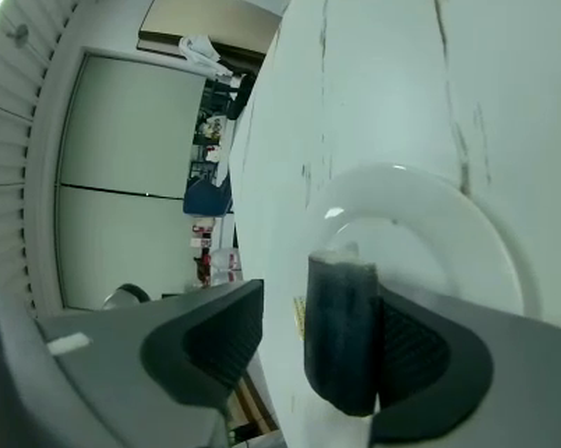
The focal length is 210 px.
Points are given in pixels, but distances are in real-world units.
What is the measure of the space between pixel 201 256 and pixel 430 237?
350.9 cm

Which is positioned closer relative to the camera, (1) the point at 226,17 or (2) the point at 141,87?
(1) the point at 226,17

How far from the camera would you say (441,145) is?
8.0 centimetres

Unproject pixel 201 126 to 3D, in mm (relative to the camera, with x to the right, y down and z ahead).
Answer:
(-1229, -1421, 2921)

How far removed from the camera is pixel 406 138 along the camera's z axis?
0.097 meters

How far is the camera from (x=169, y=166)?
2877 millimetres

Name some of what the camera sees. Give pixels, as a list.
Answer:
- white plate (465, 226)

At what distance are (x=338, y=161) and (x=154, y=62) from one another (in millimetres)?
3580

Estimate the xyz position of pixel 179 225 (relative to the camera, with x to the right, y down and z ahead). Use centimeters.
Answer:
(-150.0, 5.4, 309.4)

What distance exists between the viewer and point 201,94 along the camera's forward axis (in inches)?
108.53

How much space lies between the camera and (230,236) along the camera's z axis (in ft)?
10.586

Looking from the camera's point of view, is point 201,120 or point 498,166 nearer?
point 498,166

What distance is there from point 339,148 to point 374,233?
0.072 metres

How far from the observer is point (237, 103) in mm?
2212

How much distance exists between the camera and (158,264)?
3078 mm

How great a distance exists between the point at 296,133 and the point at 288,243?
0.117 m

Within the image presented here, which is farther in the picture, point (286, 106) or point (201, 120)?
point (201, 120)

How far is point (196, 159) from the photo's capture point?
3032 mm
